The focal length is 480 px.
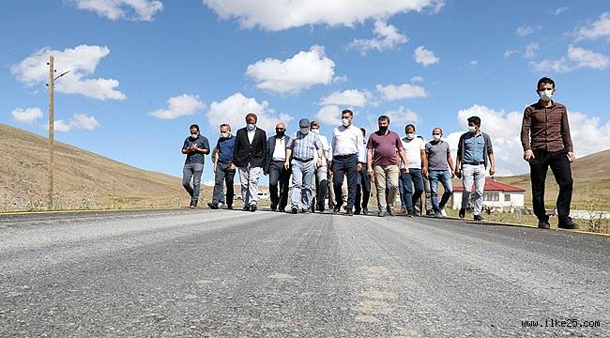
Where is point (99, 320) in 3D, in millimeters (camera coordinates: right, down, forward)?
(-696, 514, 1633)

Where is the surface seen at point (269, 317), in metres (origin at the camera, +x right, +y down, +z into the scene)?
(-0.12, 0.53, 1.71)

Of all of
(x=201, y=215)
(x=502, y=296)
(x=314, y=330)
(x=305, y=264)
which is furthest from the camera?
(x=201, y=215)

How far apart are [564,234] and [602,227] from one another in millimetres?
3128

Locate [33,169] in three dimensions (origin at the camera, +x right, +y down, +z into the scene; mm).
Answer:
(-37217, 64, 65938)

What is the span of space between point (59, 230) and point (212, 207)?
7246 millimetres

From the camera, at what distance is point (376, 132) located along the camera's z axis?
11438mm

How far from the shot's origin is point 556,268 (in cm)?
308

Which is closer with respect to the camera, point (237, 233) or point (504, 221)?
point (237, 233)

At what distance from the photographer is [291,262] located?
298cm

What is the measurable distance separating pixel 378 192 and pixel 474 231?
5.15m

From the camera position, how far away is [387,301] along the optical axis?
1996 mm

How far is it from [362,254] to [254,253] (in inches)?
29.9

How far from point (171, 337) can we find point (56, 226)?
4.65 m

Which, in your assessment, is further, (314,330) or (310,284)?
(310,284)

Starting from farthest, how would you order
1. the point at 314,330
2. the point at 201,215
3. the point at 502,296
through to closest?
the point at 201,215, the point at 502,296, the point at 314,330

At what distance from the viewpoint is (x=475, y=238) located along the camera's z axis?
5094 millimetres

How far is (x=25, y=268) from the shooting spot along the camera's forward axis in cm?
265

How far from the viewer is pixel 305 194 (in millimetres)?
11656

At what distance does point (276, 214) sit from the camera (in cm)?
959

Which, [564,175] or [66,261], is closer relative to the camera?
[66,261]

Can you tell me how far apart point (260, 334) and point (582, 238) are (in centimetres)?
504

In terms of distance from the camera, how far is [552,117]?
24.0 feet
